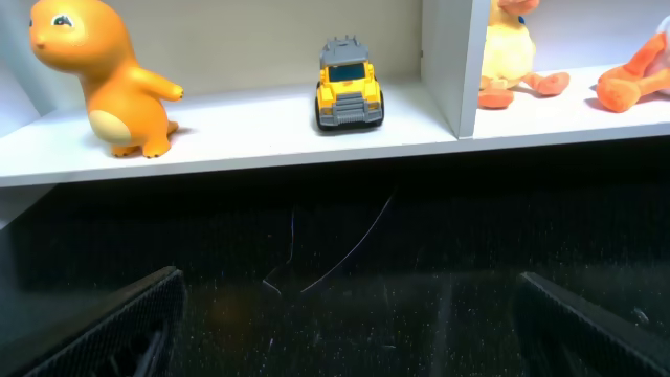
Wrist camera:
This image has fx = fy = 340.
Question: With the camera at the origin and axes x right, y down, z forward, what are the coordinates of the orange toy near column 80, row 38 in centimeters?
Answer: (-18.7, -11.4, 25.4)

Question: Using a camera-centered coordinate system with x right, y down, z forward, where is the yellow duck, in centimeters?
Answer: (18.1, -14.2, 33.4)

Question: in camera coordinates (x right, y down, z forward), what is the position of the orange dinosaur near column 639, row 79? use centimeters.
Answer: (27.4, -9.7, 29.6)

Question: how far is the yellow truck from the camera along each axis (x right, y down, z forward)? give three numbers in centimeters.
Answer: (2.0, -8.2, 29.6)

